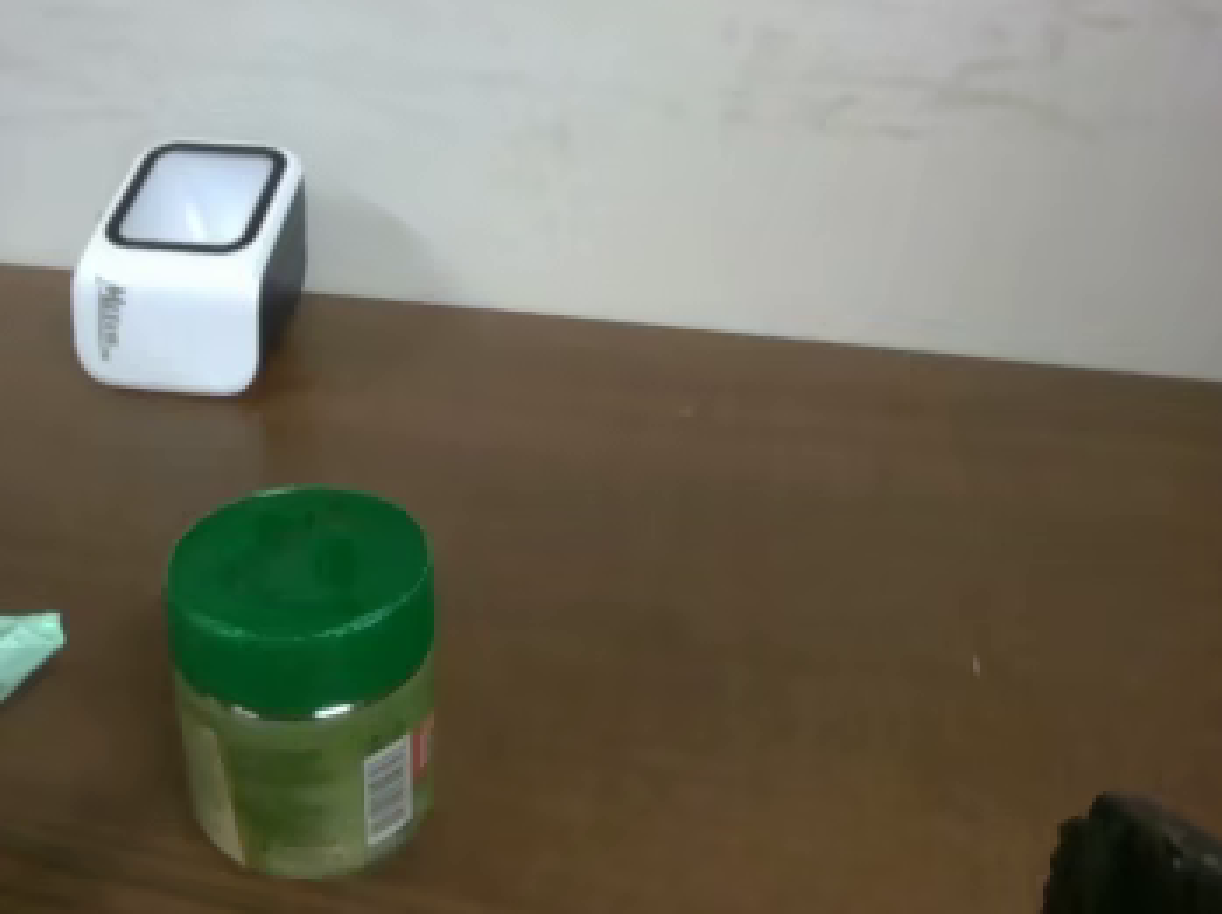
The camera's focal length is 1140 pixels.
What is the longest measurement of the jar at (299, 583)? Round it.
4 inches
What distance is the jar at (299, 583) from the camera at? Round it.
11 inches
